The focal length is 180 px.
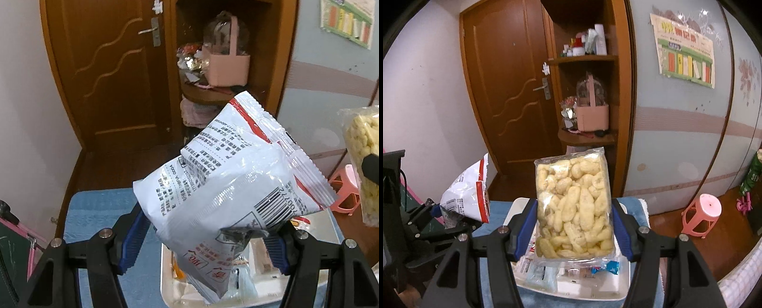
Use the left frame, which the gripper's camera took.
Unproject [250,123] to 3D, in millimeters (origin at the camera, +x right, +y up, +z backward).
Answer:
(36, 17, -101)

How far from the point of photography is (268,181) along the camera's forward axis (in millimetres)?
70

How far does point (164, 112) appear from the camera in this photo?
4.408 feet

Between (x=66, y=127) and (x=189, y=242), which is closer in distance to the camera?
(x=189, y=242)

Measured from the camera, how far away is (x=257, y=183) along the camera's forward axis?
70 mm

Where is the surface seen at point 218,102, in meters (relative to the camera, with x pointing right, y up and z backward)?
(0.111, 0.198, -0.682)

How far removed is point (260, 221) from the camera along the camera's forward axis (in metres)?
0.07

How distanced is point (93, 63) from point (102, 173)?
82.8cm

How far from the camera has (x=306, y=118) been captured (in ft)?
2.31

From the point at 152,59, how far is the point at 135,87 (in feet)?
0.77

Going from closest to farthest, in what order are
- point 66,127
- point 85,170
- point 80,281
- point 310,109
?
point 80,281 < point 310,109 < point 66,127 < point 85,170

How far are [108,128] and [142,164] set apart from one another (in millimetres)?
406

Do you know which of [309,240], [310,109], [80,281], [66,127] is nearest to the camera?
[309,240]

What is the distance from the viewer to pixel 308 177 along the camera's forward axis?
0.260ft

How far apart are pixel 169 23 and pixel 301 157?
3.677ft

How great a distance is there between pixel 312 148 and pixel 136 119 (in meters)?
1.24

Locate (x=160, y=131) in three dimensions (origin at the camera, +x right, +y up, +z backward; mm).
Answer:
(-231, 182, -1445)

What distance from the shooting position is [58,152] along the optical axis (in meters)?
1.07

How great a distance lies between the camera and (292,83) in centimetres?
57.4

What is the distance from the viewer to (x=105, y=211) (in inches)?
15.26

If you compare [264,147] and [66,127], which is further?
[66,127]

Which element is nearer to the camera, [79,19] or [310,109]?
[310,109]

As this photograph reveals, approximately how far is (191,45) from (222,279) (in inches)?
43.06
